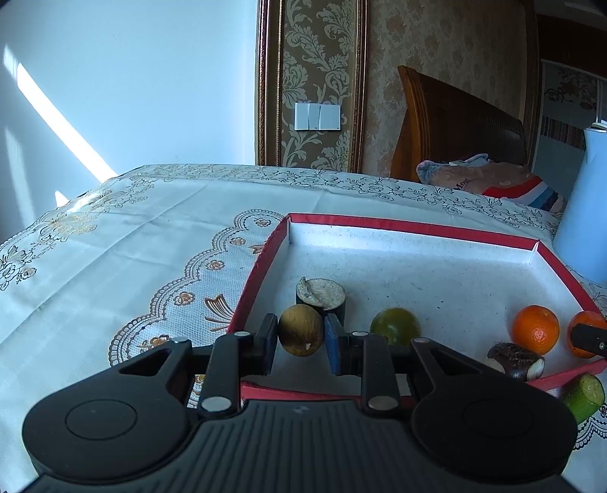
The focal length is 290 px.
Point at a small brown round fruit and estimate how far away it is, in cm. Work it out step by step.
Location: (300, 324)
Edge pixels: (300, 303), (300, 356)
Size in the image = 356 - 303 = 53 px
Actual size ~ 2.8 cm
Depth = focal length * actual size / size in the image = 290 * 2.8 / 53 = 15.3 cm
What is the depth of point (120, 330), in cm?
18.1
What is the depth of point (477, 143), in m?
1.29
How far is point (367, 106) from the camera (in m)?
0.98
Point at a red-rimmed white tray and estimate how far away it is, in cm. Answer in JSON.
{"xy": [464, 283], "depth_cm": 24.4}
